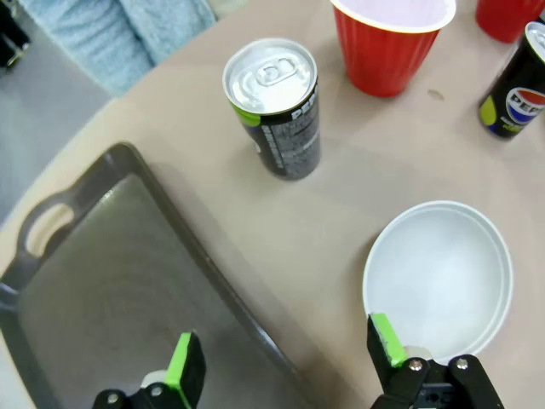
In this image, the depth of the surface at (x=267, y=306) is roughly 22.8 centimetres.
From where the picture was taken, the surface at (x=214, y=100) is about 27.8 centimetres away.
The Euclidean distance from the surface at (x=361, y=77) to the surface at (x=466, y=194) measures 13.7 centimetres.
